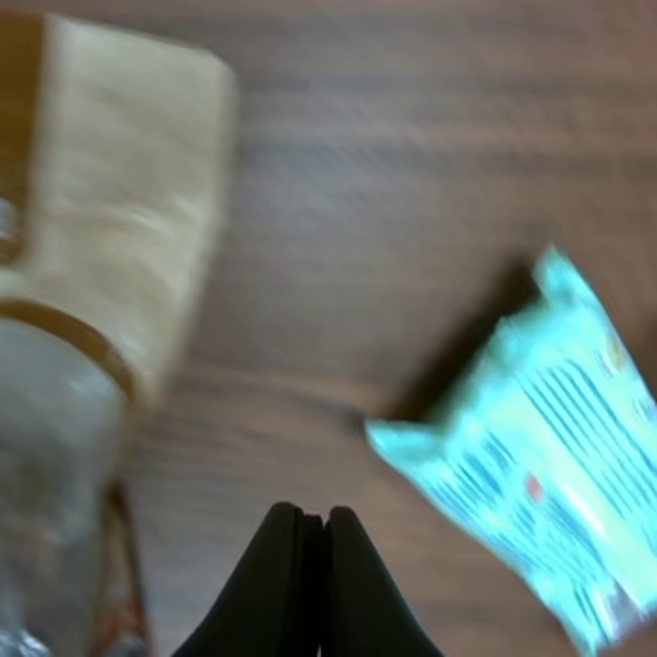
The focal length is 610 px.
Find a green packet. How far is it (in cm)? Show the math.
Position in the image: (541, 458)
Edge pixels: (483, 543), (646, 389)
Size in the image = sqrt((646 - 483)^2 + (543 - 389)^2) = 224 px
Physical size ≈ 6.5 cm
Depth = focal length * physical size / size in the image = 610 * 6.5 / 224 = 17.7 cm
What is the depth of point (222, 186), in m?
0.173
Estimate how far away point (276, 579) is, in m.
0.068
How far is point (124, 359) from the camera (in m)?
0.157
